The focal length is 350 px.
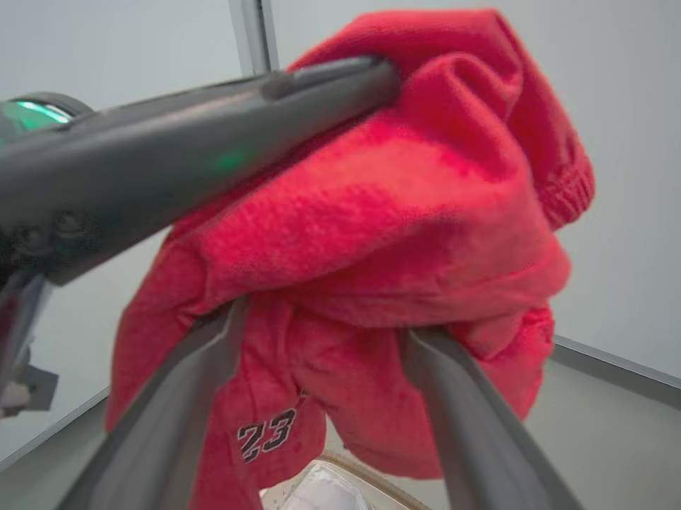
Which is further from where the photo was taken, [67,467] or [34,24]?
[67,467]

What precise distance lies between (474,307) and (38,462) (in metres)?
0.749

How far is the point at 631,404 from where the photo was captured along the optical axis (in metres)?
0.606

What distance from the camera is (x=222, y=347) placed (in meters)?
0.083

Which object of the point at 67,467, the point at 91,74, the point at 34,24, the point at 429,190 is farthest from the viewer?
the point at 67,467

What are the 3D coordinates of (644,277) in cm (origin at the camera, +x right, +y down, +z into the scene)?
(41.5, 3.1, 50.7)

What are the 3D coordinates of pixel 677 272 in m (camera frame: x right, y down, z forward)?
(0.438, 0.023, 0.481)

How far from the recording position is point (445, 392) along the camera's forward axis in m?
0.073

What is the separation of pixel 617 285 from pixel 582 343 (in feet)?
0.407

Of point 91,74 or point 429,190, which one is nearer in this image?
point 429,190

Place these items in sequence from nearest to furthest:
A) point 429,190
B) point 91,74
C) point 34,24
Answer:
point 429,190 < point 34,24 < point 91,74

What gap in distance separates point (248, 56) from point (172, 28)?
0.156 meters

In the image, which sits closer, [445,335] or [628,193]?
[445,335]

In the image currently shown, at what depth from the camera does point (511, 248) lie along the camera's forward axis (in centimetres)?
8.1

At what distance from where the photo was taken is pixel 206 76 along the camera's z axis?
569mm

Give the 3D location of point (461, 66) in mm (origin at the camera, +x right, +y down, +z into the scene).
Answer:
(26, -40, 77)

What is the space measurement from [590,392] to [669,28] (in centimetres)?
54.5

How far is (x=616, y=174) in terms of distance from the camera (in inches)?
18.58

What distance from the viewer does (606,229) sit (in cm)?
50.7

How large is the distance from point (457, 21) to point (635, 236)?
554mm

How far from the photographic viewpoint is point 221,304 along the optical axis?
88mm

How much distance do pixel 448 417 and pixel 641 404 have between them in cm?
75.1

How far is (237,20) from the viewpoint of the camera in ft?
1.913
